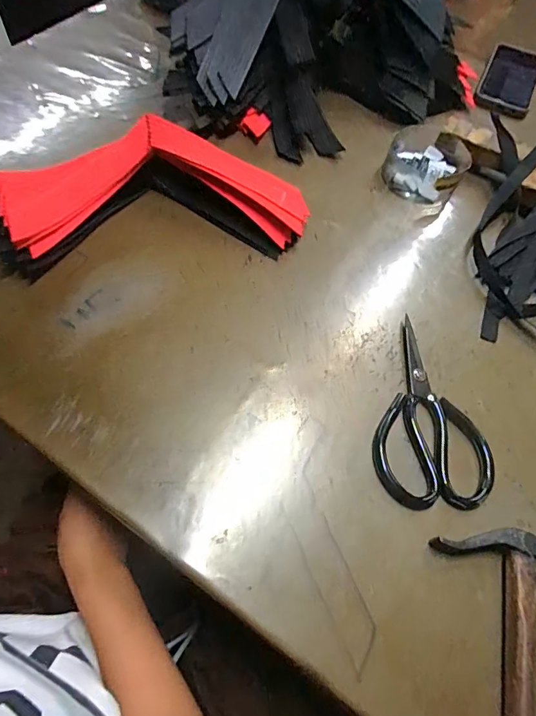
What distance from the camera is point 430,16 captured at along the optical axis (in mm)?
578

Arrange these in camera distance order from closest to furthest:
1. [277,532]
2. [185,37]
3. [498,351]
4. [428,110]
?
[277,532] < [498,351] < [185,37] < [428,110]

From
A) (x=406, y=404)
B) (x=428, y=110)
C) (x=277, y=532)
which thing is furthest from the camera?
(x=428, y=110)

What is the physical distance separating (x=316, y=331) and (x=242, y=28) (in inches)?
14.37

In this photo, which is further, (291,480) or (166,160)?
(166,160)

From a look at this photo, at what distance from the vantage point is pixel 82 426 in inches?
14.92

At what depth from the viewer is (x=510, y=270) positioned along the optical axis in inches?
19.55

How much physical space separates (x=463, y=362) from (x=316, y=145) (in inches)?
13.52

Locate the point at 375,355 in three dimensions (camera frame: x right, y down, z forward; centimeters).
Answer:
(10.8, -0.1, 43.9)

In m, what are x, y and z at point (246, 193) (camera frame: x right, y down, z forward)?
(-0.024, -0.180, 0.476)

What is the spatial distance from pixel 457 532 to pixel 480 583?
0.039 m

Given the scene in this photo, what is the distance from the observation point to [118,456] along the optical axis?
14.46 inches

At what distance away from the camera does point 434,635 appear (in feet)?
1.062

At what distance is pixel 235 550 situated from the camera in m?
0.338

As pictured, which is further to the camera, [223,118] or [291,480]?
[223,118]

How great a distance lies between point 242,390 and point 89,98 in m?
0.512

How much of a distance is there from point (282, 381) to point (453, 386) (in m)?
0.168

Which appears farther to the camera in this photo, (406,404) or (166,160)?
(166,160)

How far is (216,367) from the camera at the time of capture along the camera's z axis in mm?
422

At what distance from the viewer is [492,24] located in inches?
36.66

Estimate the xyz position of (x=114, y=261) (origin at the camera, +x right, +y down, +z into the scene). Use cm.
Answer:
(-17.0, -10.5, 46.9)

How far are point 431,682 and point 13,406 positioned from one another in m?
0.404

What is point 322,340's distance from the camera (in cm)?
44.4
